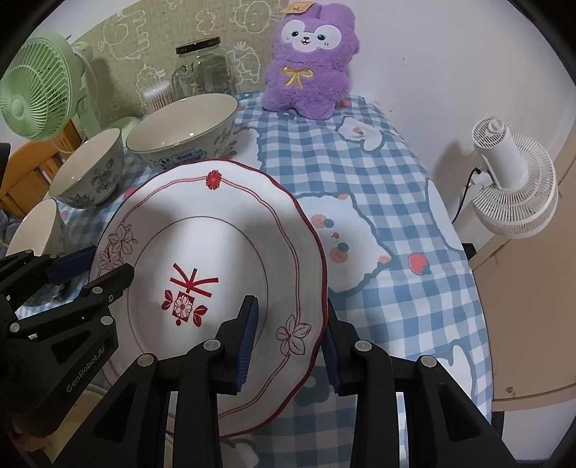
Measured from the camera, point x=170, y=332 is 4.9 in away.
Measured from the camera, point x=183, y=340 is 4.8 in away.
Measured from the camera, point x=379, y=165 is 9.3 in away.
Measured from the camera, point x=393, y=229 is 7.6 in away.
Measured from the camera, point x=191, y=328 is 4.9 in away.
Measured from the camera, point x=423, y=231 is 7.4 in away.
